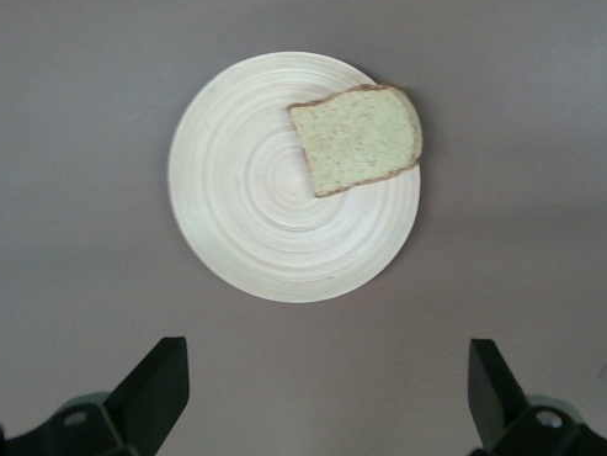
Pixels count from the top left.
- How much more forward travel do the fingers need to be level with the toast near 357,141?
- 39 cm
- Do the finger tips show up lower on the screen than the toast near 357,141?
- yes
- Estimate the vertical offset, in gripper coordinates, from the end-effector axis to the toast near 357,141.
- 8 cm up
